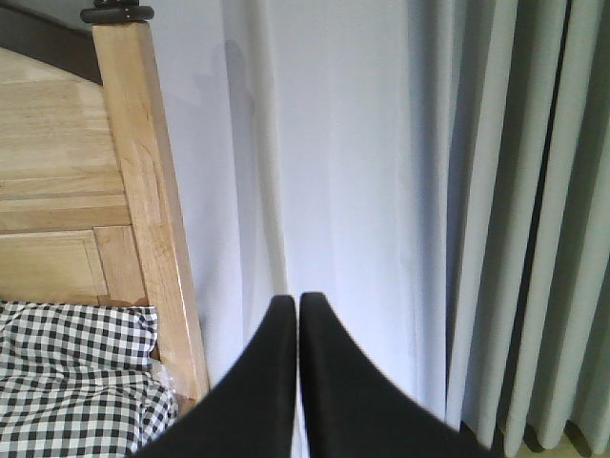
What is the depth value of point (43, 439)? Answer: Somewhere near 59.7 cm.
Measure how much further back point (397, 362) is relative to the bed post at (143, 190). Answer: by 17.8 cm
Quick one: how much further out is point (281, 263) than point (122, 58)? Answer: That's about 16.4 cm.
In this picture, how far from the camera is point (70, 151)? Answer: 69.7 cm, roughly.
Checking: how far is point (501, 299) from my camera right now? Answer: I'd estimate 97.8 cm.
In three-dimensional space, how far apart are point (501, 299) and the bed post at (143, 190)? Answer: Roughly 73.4 cm in a straight line.
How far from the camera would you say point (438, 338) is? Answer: Somewhere near 100.1 cm.
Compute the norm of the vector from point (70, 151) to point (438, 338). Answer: About 78.6 cm.
